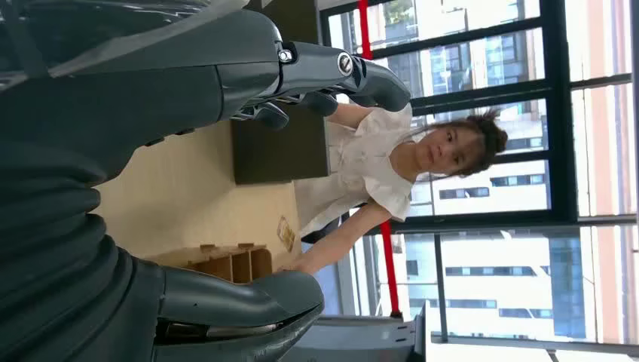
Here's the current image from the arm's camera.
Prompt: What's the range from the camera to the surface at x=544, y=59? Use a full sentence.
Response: From where the picture was taken, the surface at x=544, y=59 is about 2.308 m away.

